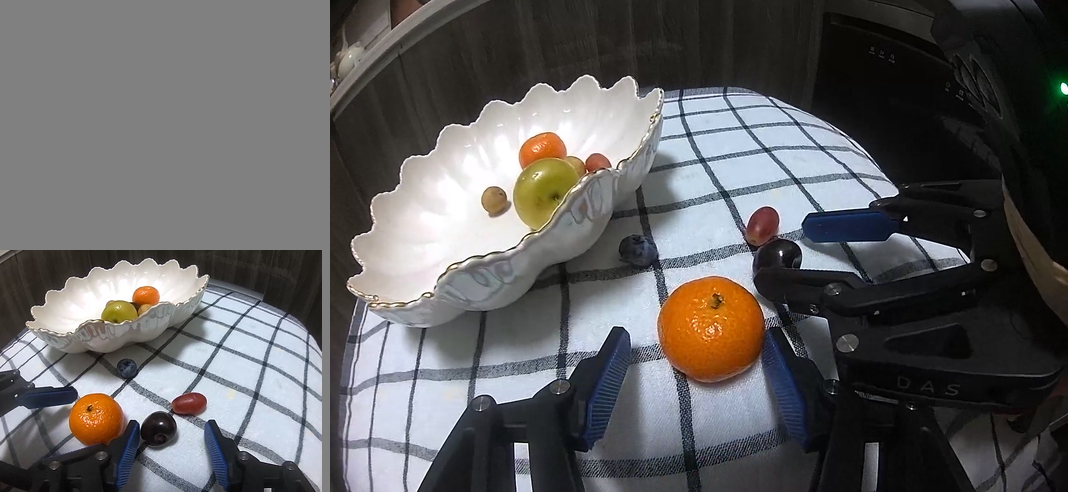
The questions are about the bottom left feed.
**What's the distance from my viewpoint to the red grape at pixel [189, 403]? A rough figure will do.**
14 cm

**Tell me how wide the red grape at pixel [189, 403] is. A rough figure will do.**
2 cm

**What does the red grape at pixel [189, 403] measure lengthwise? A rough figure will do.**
3 cm

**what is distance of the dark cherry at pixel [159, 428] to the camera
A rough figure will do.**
11 cm

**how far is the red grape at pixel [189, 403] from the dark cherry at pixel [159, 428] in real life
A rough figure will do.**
4 cm

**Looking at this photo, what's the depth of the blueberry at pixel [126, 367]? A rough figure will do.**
17 cm

